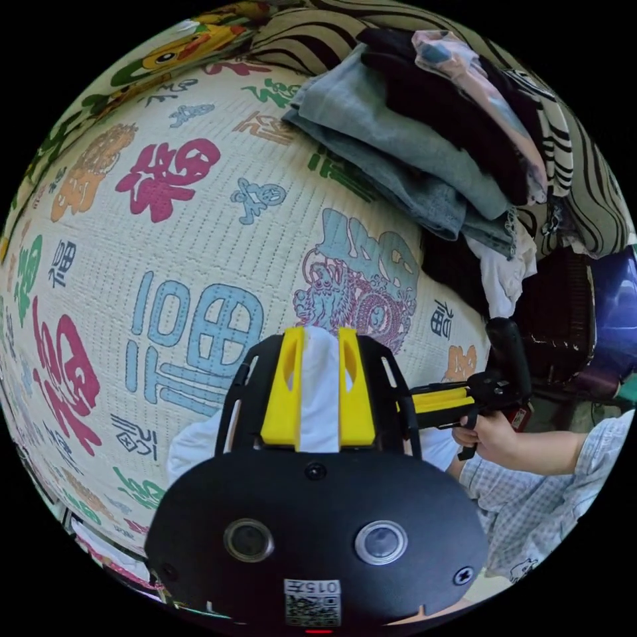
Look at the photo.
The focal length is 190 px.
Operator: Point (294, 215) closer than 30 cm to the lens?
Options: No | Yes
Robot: Yes
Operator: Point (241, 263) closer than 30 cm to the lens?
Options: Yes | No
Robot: Yes
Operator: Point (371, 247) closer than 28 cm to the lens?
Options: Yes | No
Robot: Yes
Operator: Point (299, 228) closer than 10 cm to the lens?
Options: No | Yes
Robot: No
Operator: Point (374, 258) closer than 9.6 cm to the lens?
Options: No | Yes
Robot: No
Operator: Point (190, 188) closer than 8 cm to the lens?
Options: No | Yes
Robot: No
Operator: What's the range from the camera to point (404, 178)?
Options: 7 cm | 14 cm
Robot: 14 cm
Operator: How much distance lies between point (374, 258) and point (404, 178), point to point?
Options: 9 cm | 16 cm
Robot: 9 cm
